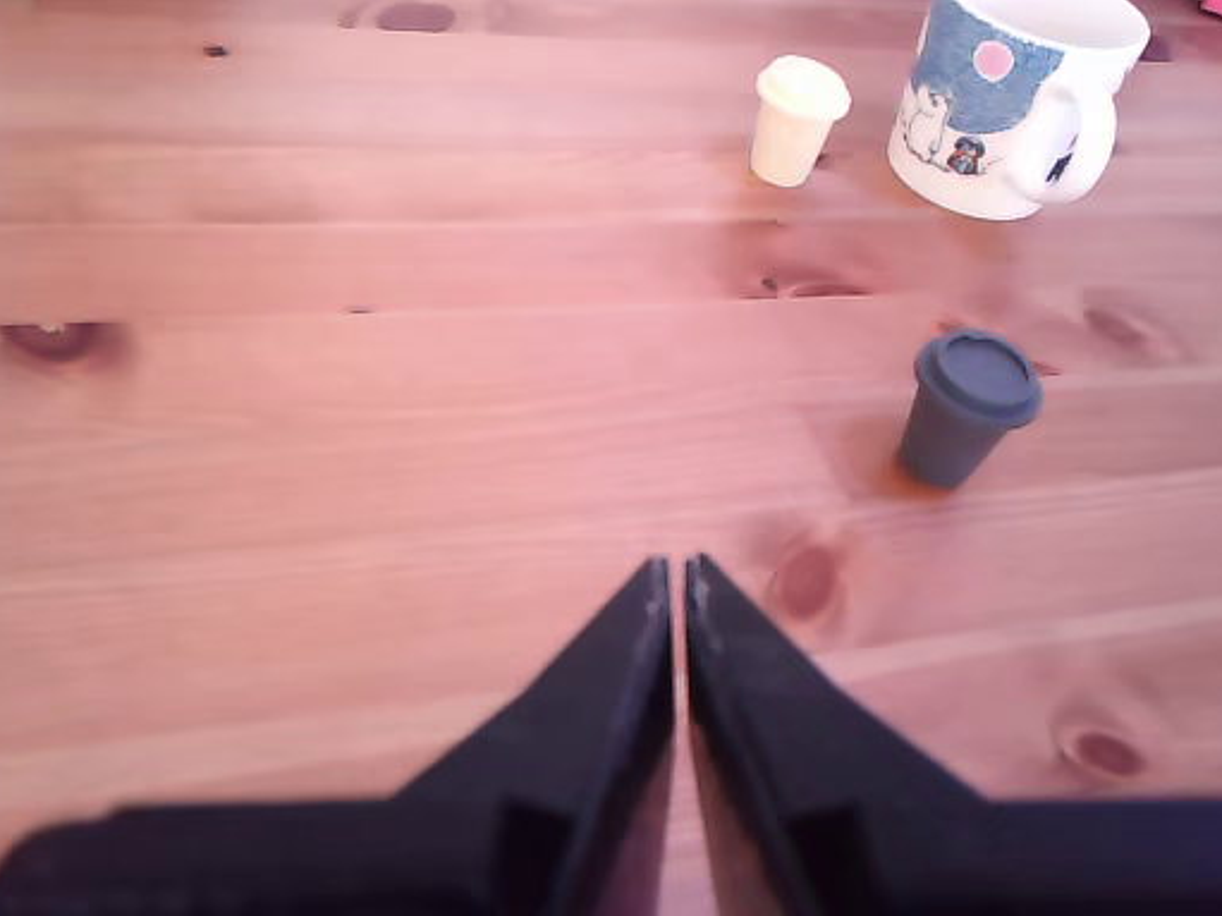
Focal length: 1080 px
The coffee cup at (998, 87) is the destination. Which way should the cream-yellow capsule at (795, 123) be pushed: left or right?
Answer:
right
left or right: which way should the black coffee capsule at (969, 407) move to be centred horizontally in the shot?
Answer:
left
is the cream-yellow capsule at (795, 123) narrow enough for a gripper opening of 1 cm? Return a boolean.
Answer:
False
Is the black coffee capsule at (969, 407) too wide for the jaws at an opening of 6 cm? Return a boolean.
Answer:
False
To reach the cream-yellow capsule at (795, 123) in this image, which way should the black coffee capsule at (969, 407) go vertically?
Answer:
up
